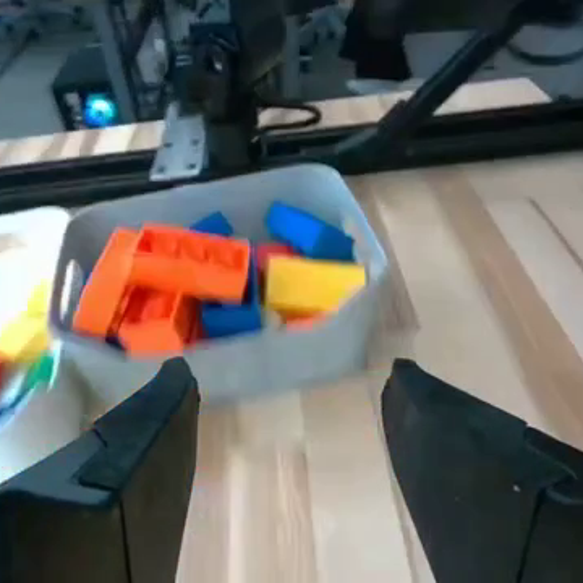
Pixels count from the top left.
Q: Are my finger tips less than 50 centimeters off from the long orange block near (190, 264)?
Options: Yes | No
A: Yes
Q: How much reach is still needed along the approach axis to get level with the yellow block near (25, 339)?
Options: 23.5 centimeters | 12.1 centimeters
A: 23.5 centimeters
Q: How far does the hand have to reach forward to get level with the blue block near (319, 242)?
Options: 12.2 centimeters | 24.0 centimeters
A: 24.0 centimeters
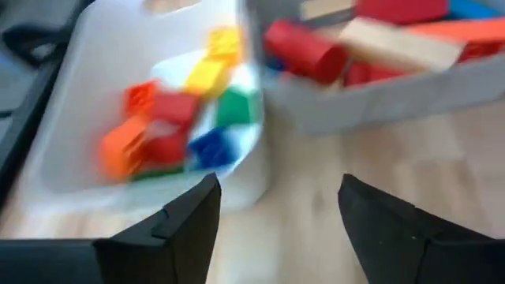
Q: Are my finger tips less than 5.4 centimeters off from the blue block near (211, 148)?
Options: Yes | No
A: No
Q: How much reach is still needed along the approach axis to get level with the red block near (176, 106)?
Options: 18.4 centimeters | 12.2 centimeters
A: 12.2 centimeters
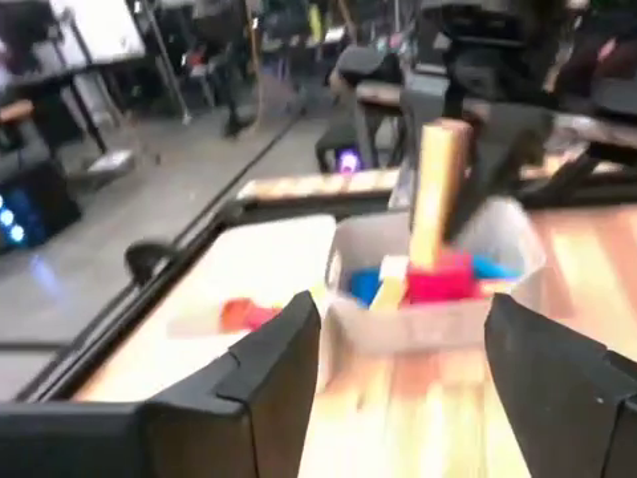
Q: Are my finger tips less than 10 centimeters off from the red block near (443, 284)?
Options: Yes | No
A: No
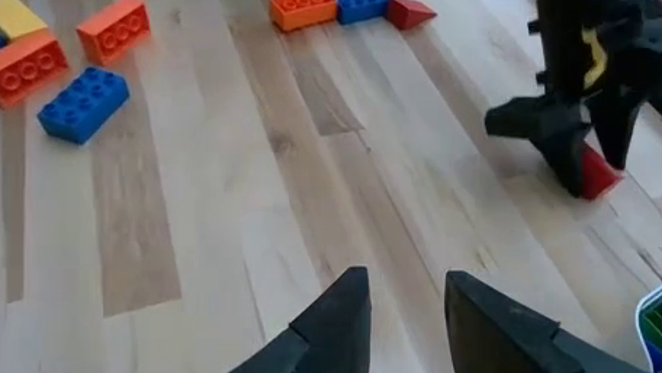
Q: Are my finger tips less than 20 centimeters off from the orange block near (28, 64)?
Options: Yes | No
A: No
